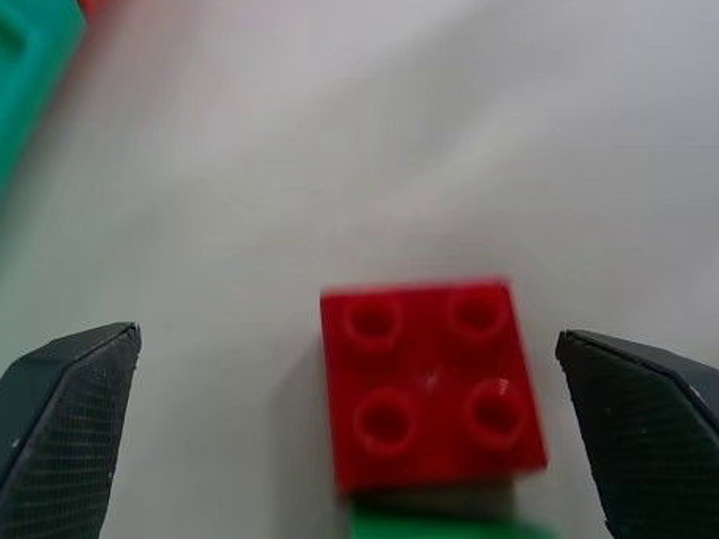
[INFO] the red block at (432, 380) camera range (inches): 4
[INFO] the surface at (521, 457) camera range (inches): 4
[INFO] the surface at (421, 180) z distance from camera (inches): 5
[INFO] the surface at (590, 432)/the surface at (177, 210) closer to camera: surface at (590, 432)
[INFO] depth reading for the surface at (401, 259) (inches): 5
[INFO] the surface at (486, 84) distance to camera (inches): 6
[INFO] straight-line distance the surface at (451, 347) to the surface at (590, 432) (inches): 1
